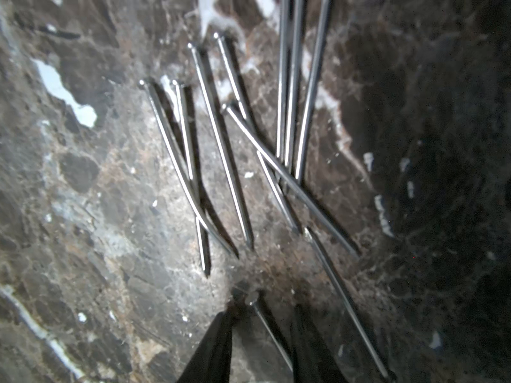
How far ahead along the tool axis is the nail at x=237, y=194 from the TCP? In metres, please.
Around 0.014 m forward.
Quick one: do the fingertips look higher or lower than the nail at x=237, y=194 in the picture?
In the picture, the fingertips appear lower than the nail at x=237, y=194.
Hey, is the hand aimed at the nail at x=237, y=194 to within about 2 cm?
no
